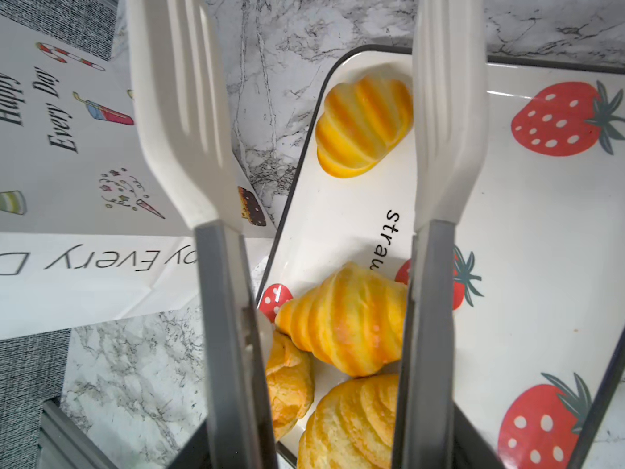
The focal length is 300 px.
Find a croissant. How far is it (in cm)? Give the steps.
Pixel: (341, 323)
Opposite edges: (327, 362), (367, 269)
Size in pixels = √((367 - 327)² + (362 - 269)²) = 101 px
Real size ≈ 7.5 cm
Distance from the camera = focal length · real size / size in pixels = 300 · 7.5 / 101 = 22.3 cm
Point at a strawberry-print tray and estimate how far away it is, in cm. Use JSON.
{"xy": [603, 139], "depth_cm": 19.3}
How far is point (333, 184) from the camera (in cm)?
28.8
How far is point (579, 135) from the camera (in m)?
0.199
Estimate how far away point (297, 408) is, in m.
0.251
